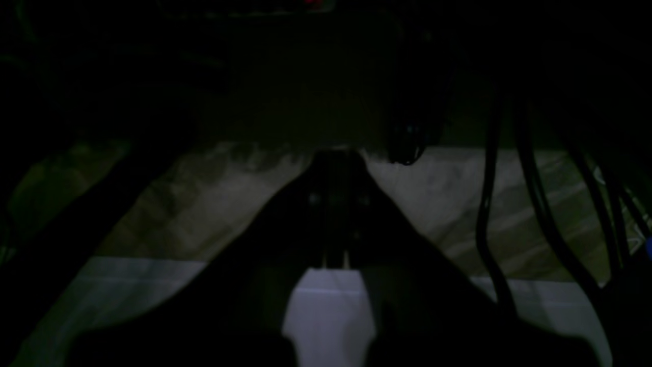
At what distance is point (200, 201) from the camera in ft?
2.78

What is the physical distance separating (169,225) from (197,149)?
1.148ft

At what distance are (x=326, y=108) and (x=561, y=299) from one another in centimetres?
100.6

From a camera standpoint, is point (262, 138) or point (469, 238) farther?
point (469, 238)

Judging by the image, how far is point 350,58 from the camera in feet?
1.85

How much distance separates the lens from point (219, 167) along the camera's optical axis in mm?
763

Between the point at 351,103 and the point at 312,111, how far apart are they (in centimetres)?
9.3

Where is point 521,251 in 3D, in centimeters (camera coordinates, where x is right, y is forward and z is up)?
(62.0, 89.6, -21.2)

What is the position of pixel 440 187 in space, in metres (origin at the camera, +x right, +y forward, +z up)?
(0.304, 0.768, -0.002)

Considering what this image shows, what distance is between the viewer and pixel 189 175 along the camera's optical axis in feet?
2.58

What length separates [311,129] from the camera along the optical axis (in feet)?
2.21

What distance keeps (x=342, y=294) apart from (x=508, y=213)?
0.56m

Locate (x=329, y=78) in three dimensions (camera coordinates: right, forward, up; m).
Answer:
(-0.004, 0.593, 0.232)

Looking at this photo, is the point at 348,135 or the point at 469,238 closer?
the point at 348,135

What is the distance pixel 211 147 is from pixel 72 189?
50.2 cm

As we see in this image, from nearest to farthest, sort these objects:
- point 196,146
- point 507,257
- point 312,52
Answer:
point 312,52 < point 196,146 < point 507,257

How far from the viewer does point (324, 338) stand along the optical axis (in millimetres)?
827

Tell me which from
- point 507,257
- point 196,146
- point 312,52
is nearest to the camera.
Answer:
point 312,52

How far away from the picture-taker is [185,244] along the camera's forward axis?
986 mm

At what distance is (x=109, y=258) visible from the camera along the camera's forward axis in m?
1.02

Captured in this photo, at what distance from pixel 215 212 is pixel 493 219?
85.9 cm

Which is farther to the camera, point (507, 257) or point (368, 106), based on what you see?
point (507, 257)

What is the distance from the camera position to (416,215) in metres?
0.84
